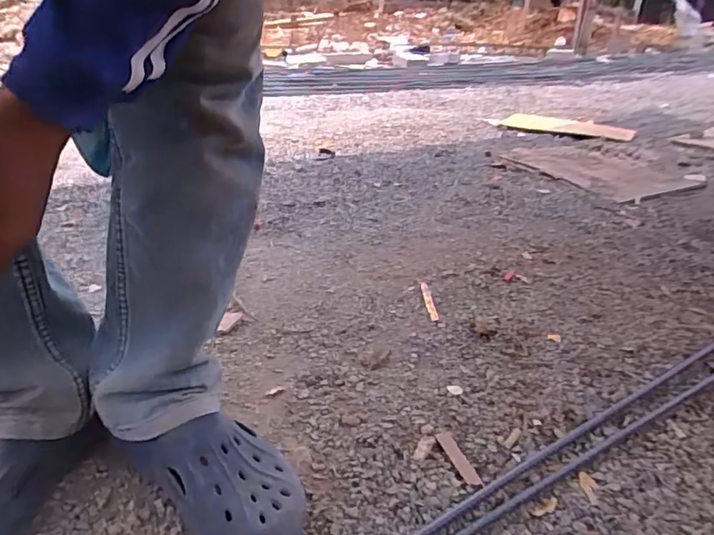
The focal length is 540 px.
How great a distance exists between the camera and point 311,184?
141.3 cm

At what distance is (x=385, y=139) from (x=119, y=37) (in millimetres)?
1620

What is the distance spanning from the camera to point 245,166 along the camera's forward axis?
1.506ft

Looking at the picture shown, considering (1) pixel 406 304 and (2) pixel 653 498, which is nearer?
(2) pixel 653 498

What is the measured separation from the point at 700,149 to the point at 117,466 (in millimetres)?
1733

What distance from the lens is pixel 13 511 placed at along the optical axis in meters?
0.459

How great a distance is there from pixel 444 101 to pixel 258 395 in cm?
220.7

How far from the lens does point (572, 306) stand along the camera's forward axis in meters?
0.898

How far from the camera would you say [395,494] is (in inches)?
21.88

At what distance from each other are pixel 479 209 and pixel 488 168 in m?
0.339

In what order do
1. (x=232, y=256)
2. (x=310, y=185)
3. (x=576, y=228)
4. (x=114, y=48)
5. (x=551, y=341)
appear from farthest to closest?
(x=310, y=185) → (x=576, y=228) → (x=551, y=341) → (x=232, y=256) → (x=114, y=48)

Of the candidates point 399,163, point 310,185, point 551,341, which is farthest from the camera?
point 399,163

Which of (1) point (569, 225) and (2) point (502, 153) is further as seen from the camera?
(2) point (502, 153)

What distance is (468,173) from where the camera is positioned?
1.546 metres

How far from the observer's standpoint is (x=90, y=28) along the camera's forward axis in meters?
0.307

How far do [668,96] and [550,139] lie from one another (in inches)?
34.02

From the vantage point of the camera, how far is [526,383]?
732 mm

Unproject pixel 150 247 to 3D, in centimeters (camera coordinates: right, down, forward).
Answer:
(-17.7, -1.7, 44.8)

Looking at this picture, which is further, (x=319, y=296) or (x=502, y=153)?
(x=502, y=153)

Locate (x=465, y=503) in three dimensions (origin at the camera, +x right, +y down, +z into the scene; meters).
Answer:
(0.109, 0.240, 0.553)

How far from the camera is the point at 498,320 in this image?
86.5 cm

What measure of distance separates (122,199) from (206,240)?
85mm

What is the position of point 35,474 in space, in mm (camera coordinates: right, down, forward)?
(-296, 191, 474)
